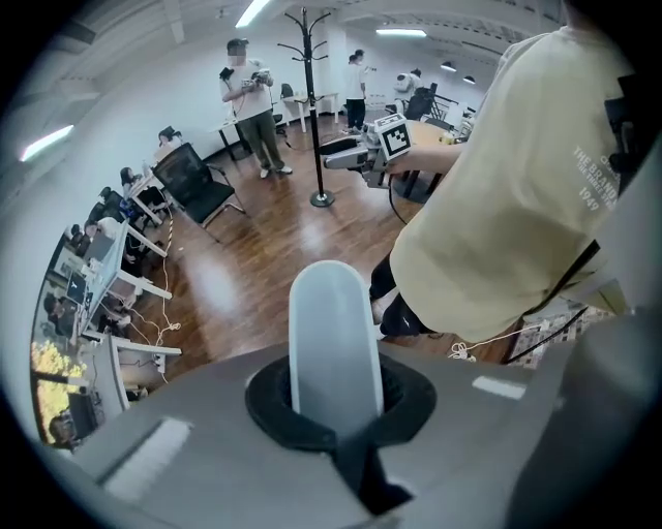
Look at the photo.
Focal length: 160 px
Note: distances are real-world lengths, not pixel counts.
Operator: So how far is pixel (222, 354) from pixel (302, 224)?
Robot: 1433 millimeters.
Operator: How far is pixel (380, 160) located from pixel (202, 335)?
Robot: 1763 millimeters.
Operator: Judging by depth only, is pixel (222, 354) nearer to the viewer than pixel (222, 232)? Reply YES or NO.
Robot: YES.
Operator: pixel (380, 160) or pixel (226, 340) nearer to camera
Robot: Pixel (380, 160).
Operator: What's the distance to pixel (302, 224) from the camera position?
Robot: 1599 millimeters.
